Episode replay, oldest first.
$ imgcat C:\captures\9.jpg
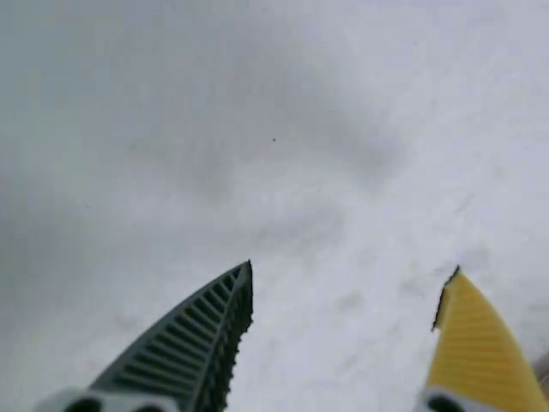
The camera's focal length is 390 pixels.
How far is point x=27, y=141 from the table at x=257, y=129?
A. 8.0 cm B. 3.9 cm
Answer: A. 8.0 cm
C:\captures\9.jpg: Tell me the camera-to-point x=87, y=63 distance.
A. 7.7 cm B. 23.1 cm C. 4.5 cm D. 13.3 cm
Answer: D. 13.3 cm
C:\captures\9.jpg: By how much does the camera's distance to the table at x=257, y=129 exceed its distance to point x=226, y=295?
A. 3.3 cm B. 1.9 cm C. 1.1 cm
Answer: A. 3.3 cm
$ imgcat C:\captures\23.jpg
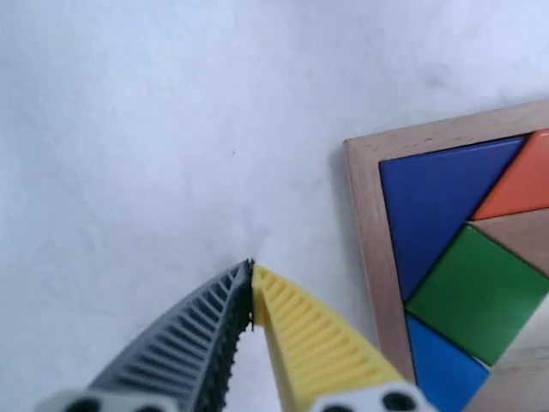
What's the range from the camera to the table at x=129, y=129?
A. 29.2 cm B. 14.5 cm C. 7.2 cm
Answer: B. 14.5 cm
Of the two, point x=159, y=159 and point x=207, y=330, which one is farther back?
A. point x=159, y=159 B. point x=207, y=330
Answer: A. point x=159, y=159
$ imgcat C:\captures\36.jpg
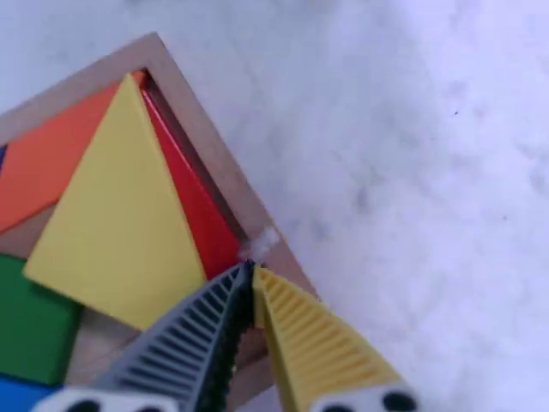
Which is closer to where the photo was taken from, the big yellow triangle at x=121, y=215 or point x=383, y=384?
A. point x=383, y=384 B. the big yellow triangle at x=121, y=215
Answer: A. point x=383, y=384
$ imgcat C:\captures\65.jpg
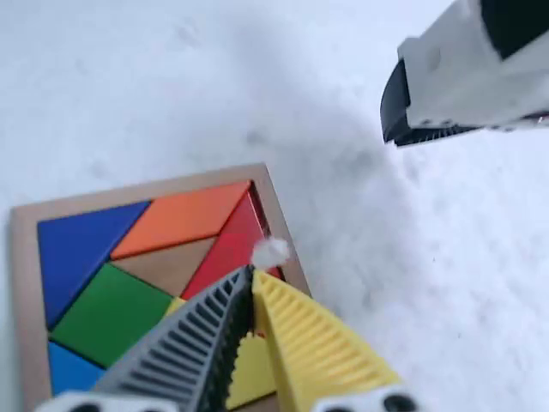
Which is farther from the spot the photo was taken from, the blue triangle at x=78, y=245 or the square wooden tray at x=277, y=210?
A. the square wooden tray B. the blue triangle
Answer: A. the square wooden tray
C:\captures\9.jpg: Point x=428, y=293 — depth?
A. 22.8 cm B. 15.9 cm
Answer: B. 15.9 cm
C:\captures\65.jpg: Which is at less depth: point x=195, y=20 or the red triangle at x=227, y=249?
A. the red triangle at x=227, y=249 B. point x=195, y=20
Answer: A. the red triangle at x=227, y=249
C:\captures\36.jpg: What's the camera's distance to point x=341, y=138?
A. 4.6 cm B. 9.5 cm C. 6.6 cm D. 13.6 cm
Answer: D. 13.6 cm
